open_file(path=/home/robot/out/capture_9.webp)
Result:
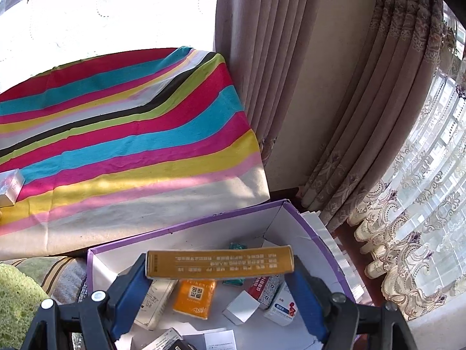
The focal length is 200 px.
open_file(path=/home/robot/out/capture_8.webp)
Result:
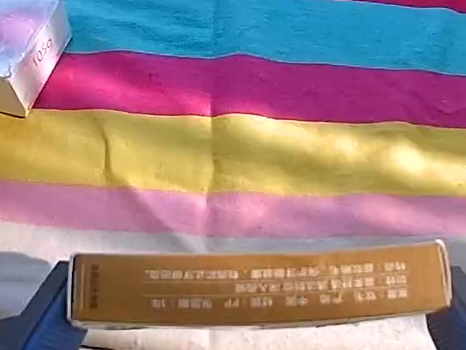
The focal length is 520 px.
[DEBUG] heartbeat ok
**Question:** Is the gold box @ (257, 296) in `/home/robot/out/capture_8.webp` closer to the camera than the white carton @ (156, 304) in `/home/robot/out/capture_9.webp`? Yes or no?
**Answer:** yes

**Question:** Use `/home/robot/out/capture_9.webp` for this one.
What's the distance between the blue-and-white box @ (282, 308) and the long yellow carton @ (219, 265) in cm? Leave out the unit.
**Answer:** 22.2

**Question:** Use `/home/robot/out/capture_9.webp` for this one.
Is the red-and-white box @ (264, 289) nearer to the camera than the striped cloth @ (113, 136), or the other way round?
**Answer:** red-and-white box

